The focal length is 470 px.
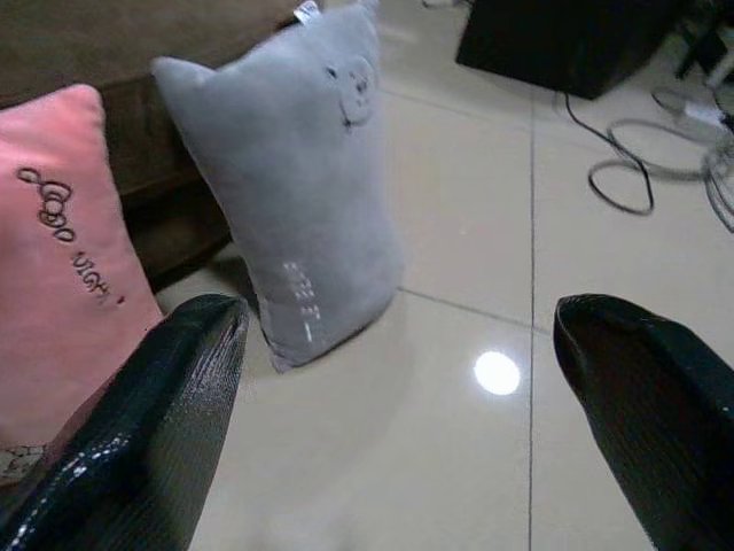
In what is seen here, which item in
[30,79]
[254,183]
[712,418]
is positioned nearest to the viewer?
[712,418]

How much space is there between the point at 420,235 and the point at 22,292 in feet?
1.979

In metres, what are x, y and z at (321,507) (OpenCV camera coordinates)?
(-0.049, 0.275, 0.537)

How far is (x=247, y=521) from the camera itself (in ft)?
1.697

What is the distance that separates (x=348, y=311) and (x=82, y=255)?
1.058ft

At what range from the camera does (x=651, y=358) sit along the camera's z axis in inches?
2.81

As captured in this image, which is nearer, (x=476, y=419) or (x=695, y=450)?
(x=695, y=450)

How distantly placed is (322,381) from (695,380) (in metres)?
0.594

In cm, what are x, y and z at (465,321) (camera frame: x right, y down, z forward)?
(15.8, 8.2, 73.1)

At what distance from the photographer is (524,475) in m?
0.592

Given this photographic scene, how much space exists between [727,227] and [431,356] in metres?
0.748

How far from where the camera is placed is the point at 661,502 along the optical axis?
72 mm

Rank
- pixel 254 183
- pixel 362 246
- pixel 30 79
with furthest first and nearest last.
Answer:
pixel 362 246, pixel 254 183, pixel 30 79

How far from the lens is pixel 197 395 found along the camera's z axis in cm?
7.3

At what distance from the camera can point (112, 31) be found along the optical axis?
400 millimetres

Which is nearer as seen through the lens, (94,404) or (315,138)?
(94,404)

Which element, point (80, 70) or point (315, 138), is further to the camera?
point (315, 138)

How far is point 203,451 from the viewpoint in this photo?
0.078m

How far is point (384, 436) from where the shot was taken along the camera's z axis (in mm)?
598

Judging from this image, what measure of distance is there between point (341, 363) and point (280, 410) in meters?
0.105

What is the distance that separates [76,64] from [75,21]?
0.037m

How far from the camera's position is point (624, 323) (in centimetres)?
8.0

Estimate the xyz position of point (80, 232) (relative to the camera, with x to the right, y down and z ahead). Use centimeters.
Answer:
(-22.5, -2.9, 37.1)
